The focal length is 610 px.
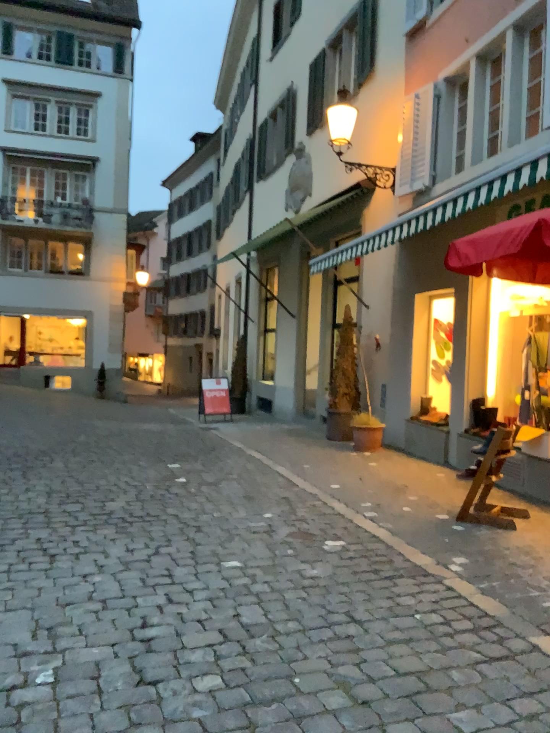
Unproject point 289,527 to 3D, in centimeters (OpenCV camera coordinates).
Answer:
(12, 126, 454)

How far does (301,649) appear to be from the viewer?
268 cm

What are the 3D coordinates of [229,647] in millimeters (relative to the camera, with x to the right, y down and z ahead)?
(-197, 1271, 2684)

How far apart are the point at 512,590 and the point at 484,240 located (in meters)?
1.98

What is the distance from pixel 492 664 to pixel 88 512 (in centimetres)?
309

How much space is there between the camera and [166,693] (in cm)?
232

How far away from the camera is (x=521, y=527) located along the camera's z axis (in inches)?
181

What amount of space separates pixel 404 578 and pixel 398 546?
1.90 ft

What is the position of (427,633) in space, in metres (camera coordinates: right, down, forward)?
(0.73, 1.31, 2.90)

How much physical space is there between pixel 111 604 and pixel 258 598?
0.75 m

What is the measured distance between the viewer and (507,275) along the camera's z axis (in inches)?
130

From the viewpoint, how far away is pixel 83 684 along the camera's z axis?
2.35 metres

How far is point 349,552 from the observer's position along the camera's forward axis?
4.03 metres

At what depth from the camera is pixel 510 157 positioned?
4.10 metres

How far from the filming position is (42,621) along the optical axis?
2.85 m

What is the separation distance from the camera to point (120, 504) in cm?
493
